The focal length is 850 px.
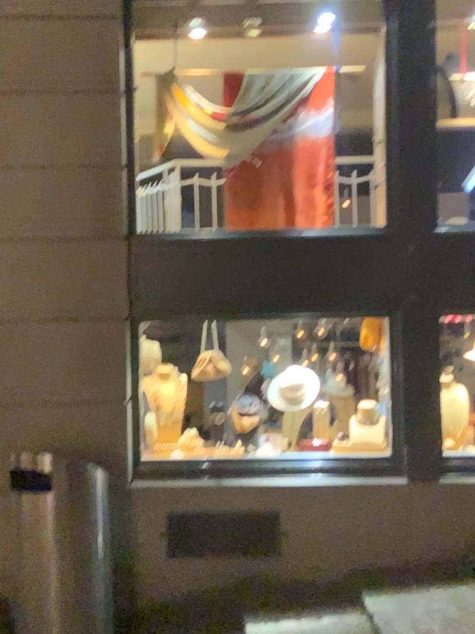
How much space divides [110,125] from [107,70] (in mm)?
318

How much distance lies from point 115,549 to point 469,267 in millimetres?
2587

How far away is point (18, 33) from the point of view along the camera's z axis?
4674 millimetres

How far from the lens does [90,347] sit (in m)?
4.83

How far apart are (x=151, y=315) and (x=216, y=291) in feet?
1.32

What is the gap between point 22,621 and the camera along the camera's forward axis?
14.5 feet

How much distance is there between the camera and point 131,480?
4.89 m

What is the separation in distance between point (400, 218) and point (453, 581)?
204 centimetres

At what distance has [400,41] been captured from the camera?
15.9 ft

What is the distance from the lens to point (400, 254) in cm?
493

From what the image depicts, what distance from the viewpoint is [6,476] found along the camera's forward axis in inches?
178

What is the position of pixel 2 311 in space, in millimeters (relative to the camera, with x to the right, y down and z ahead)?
(-1323, -30, 4776)

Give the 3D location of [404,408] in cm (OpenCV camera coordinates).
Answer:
(96, 52, 496)

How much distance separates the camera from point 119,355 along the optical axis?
191 inches

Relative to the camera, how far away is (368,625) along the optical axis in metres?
4.38

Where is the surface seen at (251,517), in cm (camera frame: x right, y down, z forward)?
(8, 112, 489)
